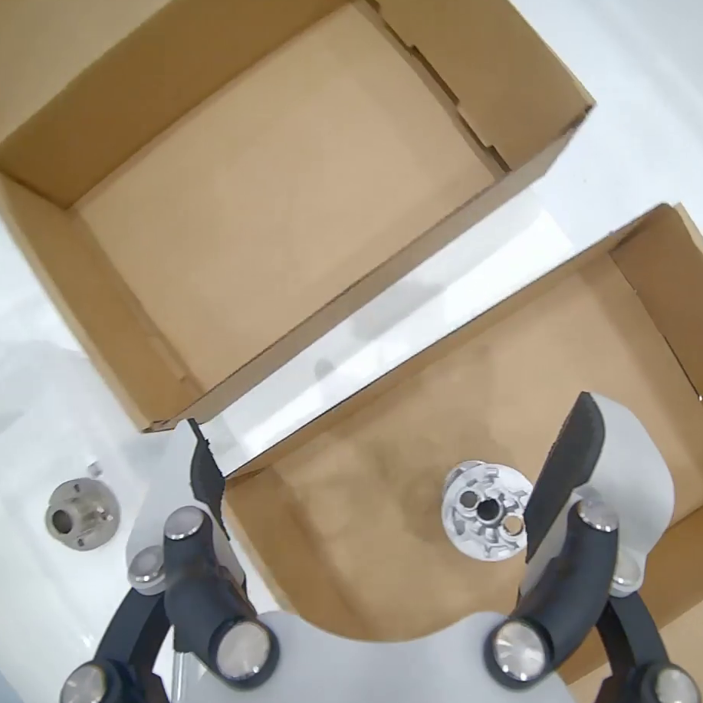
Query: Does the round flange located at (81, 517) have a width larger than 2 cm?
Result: Yes.
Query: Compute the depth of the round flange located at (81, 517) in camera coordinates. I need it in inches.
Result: 10.3
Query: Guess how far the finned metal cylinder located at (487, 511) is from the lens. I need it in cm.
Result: 23.2
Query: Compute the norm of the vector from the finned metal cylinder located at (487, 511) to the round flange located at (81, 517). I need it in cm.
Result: 29.2
